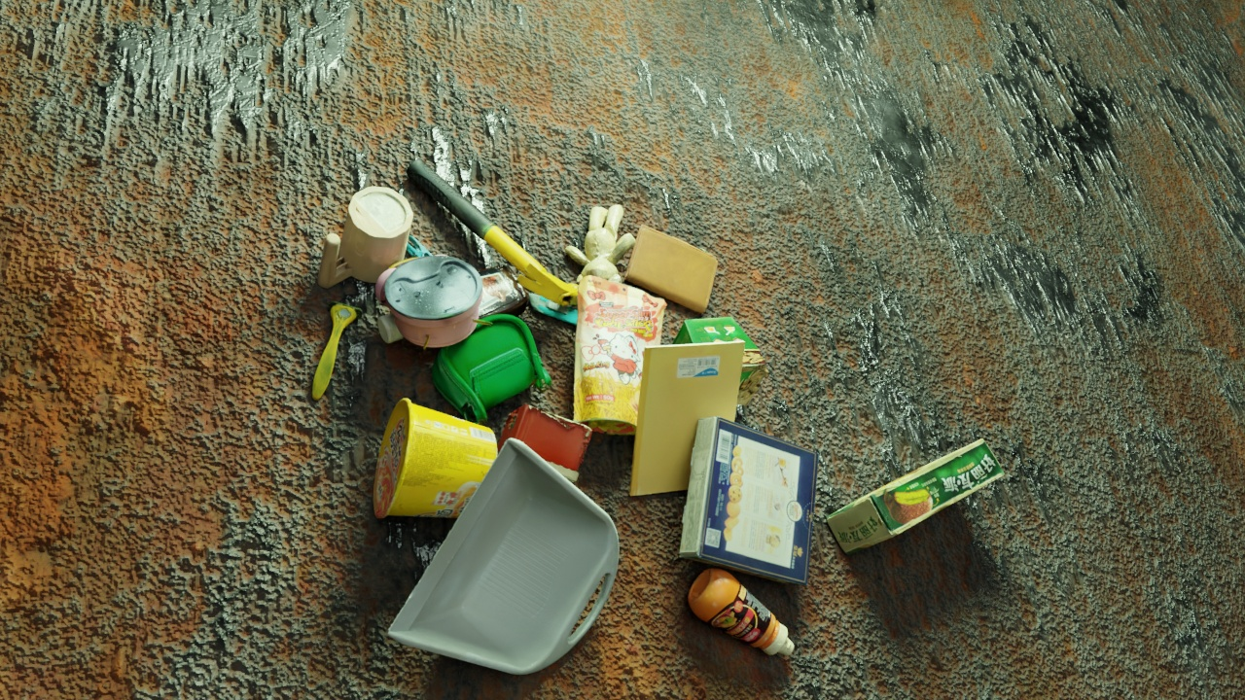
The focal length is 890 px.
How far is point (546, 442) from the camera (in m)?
1.015
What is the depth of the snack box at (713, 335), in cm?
124.4
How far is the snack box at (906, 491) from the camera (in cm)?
125.4
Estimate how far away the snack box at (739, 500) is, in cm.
114.9
